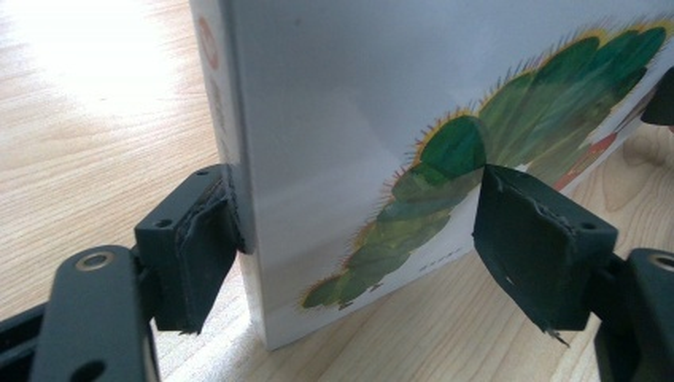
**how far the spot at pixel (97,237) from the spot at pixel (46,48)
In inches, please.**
6.5 inches.

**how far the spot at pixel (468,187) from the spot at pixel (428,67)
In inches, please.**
2.0 inches.

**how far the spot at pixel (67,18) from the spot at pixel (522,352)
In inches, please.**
14.1 inches.

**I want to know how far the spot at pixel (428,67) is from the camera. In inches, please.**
2.5 inches.

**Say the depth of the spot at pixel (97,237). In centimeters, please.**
15.0 centimeters.

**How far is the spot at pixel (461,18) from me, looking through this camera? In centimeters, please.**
6.1 centimeters.

